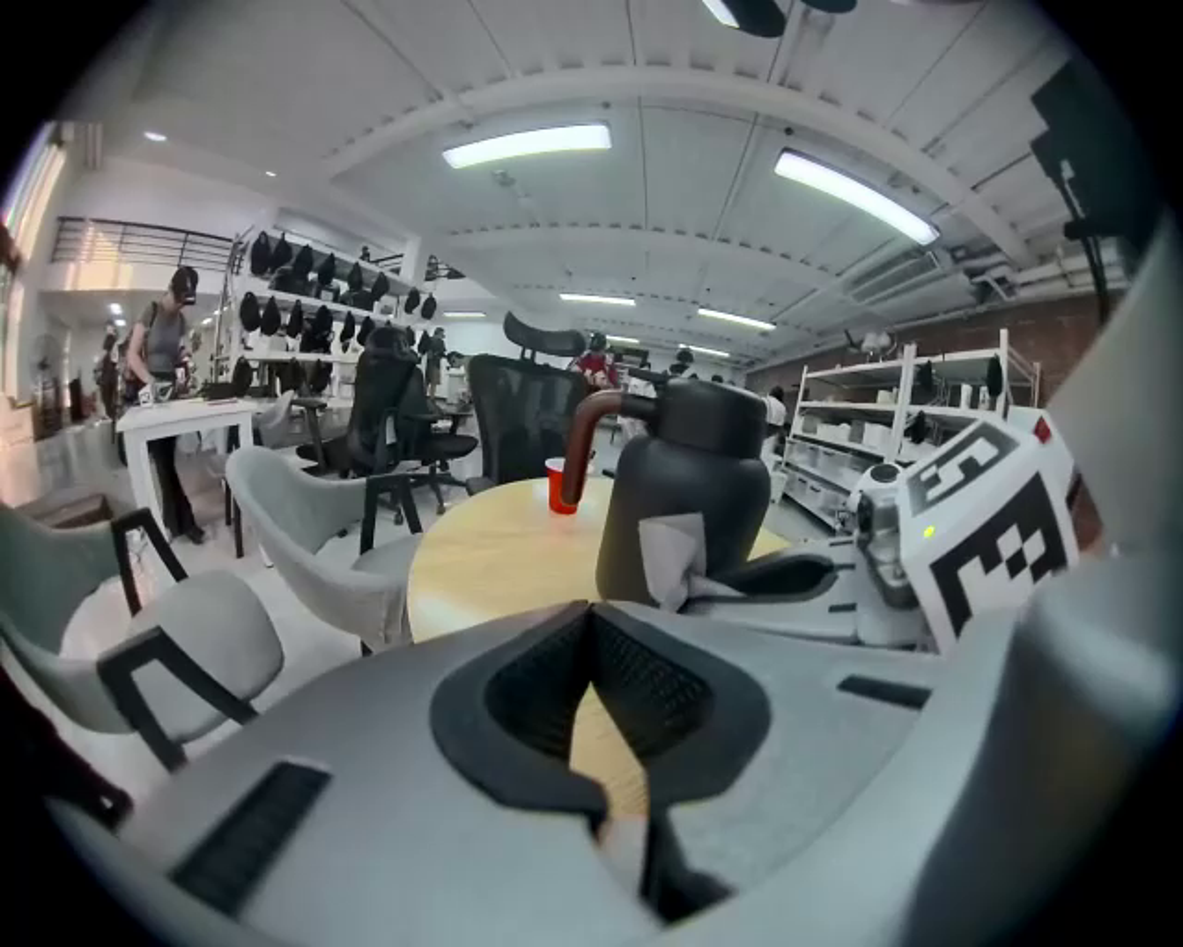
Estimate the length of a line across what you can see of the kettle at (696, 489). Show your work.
True size ≈ 17.5 cm
Edges: (562, 497), (769, 486)
Size in the image = √((769 − 562)² + (497 − 486)²) = 207 px
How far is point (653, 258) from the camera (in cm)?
318.5
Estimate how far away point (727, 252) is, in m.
2.543
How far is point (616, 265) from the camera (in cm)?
358.7
